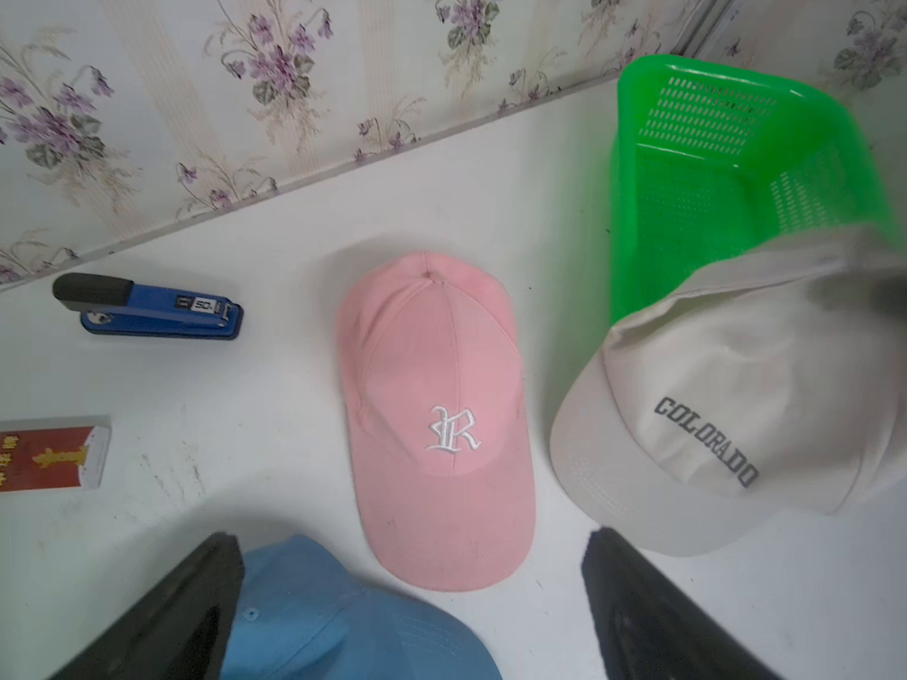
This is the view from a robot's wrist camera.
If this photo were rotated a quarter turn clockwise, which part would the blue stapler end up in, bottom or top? Top
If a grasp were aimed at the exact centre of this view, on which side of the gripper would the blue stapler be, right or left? Left
